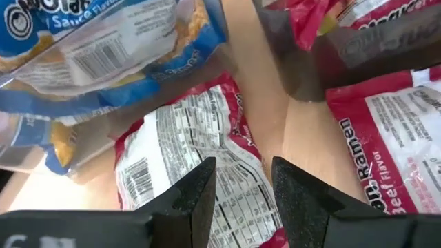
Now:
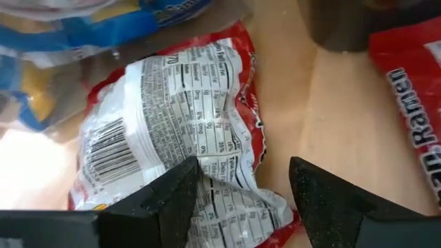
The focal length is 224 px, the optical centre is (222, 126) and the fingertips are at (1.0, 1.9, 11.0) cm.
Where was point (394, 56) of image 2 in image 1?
[343, 107]
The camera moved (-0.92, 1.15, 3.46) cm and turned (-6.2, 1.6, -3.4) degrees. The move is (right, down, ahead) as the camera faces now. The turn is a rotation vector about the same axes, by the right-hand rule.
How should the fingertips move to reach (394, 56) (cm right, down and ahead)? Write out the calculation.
Match in image 1: (343, 107)
Lens distortion: small
With the camera's turn undone = (343, 107) rotated by (6.2, -1.6, 3.4) degrees = (338, 90)
Parallax in x = 338 - 394 = -56 px
Pixels from centre = 338 - 222 = 116 px
Depth = (focal length * move right - pixels from centre * move ahead) / parallax = (224 * (-0.92) - 116 * 3.46) / (-56) = (-206.08 - 401.36) / (-56) = -607.44 / (-56) = 10.8 cm
Right of the camera = (x - centre x) * depth / focal length = (394 - 222) * 10.8 / 224 = 8.3 cm
Down from the camera = (y - centre y) * depth / focal length = (56 - 126) * 10.8 / 224 = -3.4 cm
Offset = (right, down, depth) - fingertips = (8.3, -3.4, 10.8) - (1.0, 1.9, 11.0) = (7.3, -5.3, -0.2) cm
Between the fingers? no
